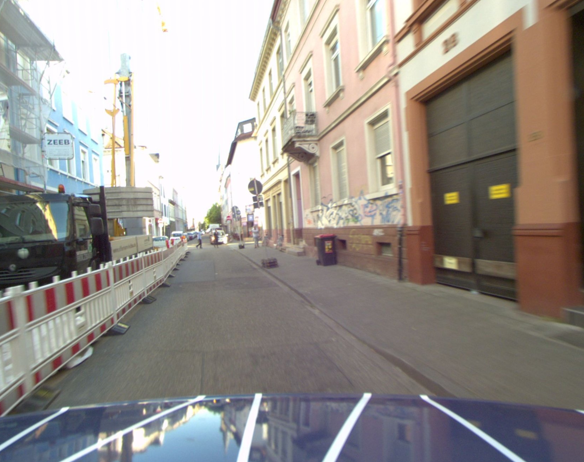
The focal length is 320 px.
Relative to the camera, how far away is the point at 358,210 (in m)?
9.45

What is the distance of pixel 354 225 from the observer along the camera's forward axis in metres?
9.77

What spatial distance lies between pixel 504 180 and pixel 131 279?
660cm

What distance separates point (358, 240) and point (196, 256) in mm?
13679

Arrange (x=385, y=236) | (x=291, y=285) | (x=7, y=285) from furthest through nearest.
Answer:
(x=291, y=285), (x=385, y=236), (x=7, y=285)

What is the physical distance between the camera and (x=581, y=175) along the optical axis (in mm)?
4244

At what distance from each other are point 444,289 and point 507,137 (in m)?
2.93

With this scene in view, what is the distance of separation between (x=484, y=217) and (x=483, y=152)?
3.40 feet

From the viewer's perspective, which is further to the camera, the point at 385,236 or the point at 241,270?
the point at 241,270

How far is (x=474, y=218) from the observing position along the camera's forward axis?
226 inches

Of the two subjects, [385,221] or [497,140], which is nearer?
[497,140]

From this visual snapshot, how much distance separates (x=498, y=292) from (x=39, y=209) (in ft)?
27.3

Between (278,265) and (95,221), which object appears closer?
(95,221)

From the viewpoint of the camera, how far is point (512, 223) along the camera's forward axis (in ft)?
16.8

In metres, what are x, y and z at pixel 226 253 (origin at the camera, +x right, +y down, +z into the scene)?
(-4.78, 1.63, 22.55)

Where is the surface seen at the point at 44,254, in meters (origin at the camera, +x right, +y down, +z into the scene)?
(-4.65, 0.45, 5.57)

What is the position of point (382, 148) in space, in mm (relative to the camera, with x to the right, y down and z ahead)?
(2212, -2052, 8415)

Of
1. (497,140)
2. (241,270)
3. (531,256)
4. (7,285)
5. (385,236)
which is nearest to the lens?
(531,256)

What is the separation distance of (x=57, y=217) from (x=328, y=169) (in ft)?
27.0

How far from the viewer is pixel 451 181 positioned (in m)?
6.29

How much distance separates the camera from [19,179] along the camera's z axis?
40.1 feet

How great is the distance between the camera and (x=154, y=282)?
7.88 meters

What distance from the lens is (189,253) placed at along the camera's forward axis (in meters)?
23.1
